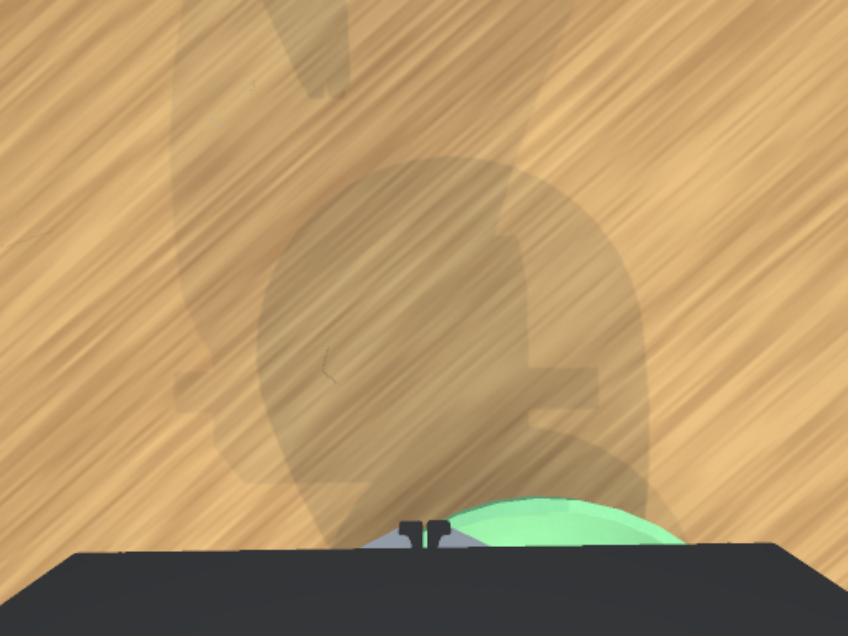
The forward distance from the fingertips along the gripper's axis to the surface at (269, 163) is 5 cm.
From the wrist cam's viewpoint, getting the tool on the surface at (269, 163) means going up.
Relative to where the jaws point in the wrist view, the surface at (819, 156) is 10 cm up.
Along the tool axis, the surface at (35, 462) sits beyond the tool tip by 5 cm.
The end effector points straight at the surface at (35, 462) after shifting 12 cm to the left and 0 cm up.
